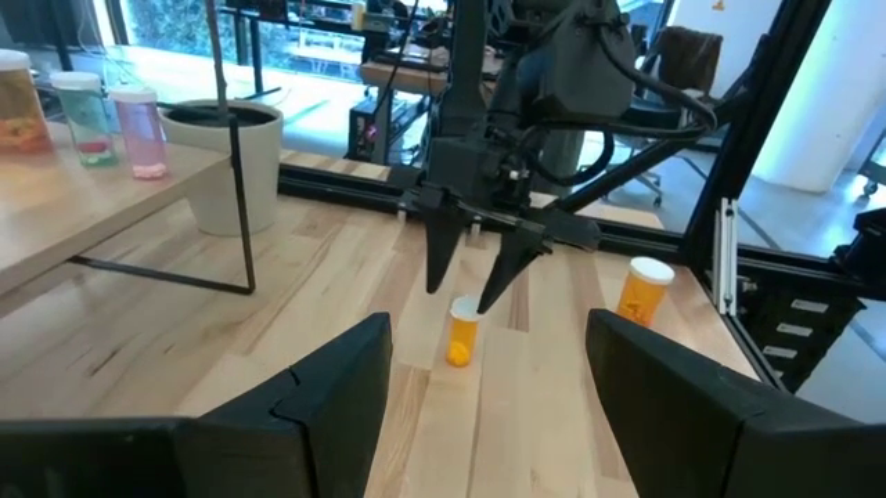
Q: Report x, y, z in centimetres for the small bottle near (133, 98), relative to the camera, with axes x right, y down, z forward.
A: (-21.0, -10.3, 29.7)
